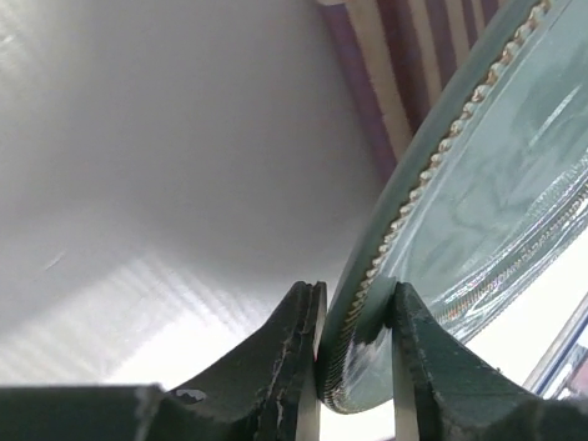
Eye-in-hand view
Q: What's the range from the camera to point (x=274, y=194)? No need to be exact.
A: 7 in
Q: What's the range from the camera to point (x=95, y=28)? No need to be exact.
A: 5 in
Q: What's the range from the camera to point (x=232, y=330)? No need to be exact.
A: 8 in
Q: What's the range from the camera to point (x=175, y=261)? No need to be exact.
A: 7 in
Q: What's the range from the camera to point (x=587, y=274)? No need to be exact.
A: 18 in
Q: What's the range from the camera to point (x=10, y=352)? No need to be exact.
A: 6 in
Q: From the camera, how far is point (x=224, y=171)? No need to be exact.
A: 7 in
Q: Give me the direct distance from point (x=274, y=194) to point (x=10, y=352). No need to be exact.
A: 3 in
